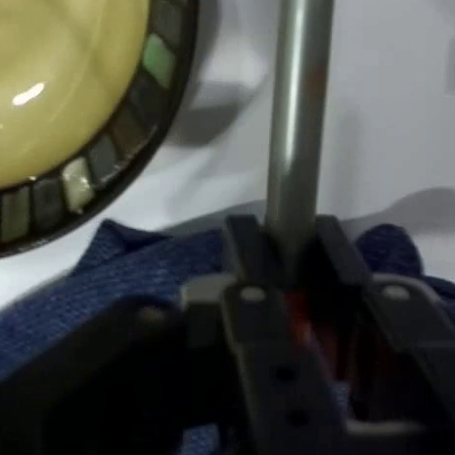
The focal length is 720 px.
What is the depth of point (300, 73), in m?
0.144
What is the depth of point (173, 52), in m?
0.244
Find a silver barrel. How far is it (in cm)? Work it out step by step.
Pixel: (300, 74)
Endpoints: (273, 93), (326, 98)
Size in the image = sqrt((326 - 273)**2 + (98 - 93)**2) = 53 px
Physical size ~ 1.1 cm
Depth = focal length * physical size / size in the image = 720 * 1.1 / 53 = 14.9 cm
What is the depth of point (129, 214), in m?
0.326
